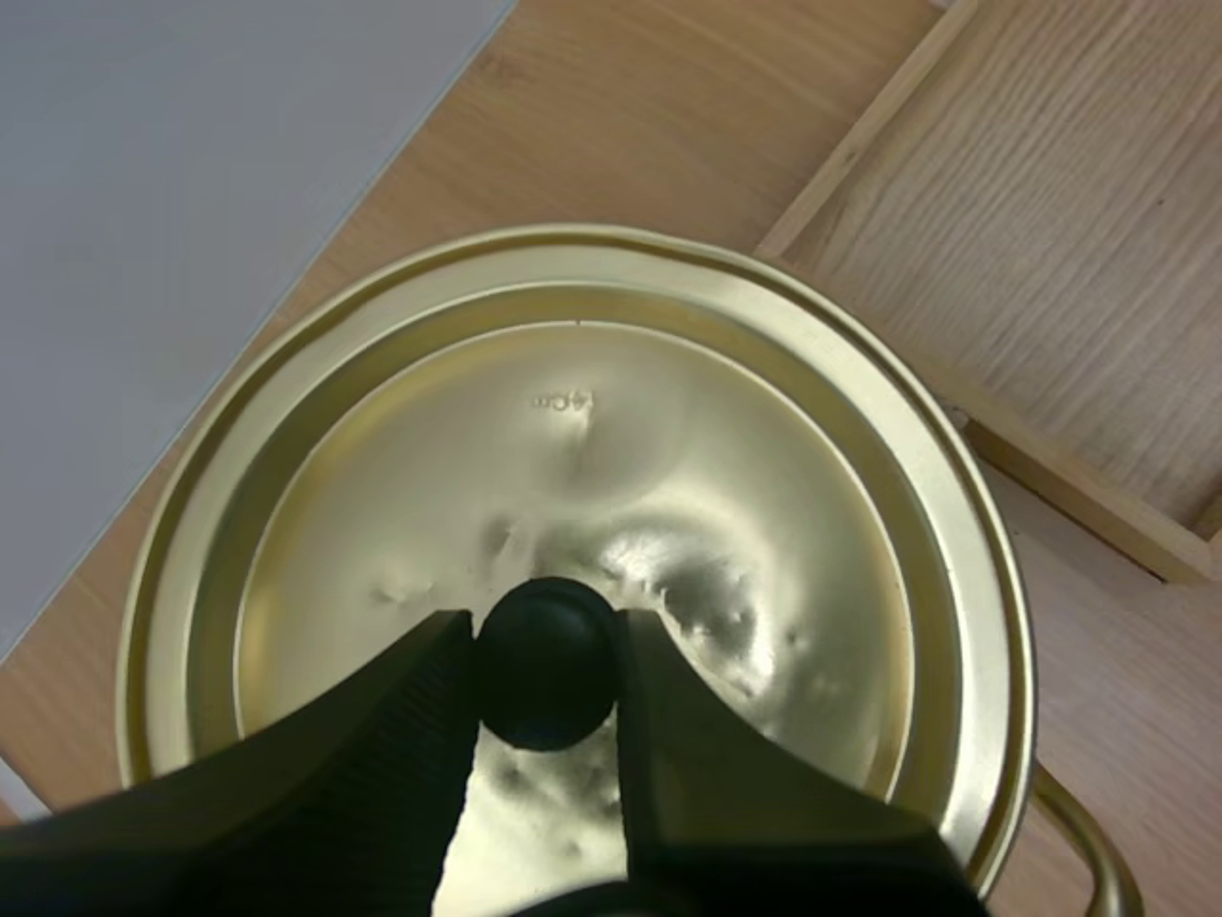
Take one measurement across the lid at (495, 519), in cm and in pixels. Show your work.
Actual size ≈ 17.0 cm
Endpoints: (176, 477), (1021, 589)
Size in pixels = √((1021 − 176)² + (589 − 477)²) = 852 px
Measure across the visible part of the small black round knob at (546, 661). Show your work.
Actual size ≈ 2.8 cm
Endpoints: (546, 579), (546, 749)
Size in pixels = 749 − 579 = 170 px
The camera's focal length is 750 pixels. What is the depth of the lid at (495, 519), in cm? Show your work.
Depth = focal length × actual size / size in pixels = 750 × 17.0 / 852 = 15.0 cm
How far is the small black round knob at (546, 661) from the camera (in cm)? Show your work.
Depth = focal length × actual size / size in pixels = 750 × 2.8 / 170 = 12.4 cm
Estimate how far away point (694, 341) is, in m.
0.154
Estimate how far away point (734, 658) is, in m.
0.146
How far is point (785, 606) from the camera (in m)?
0.147
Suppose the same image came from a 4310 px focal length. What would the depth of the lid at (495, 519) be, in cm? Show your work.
Depth = focal length × actual size / size in pixels = 4310 × 17.0 / 852 = 86.0 cm
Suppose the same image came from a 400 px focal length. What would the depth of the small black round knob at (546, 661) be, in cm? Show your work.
Depth = focal length × actual size / size in pixels = 400 × 2.8 / 170 = 6.6 cm
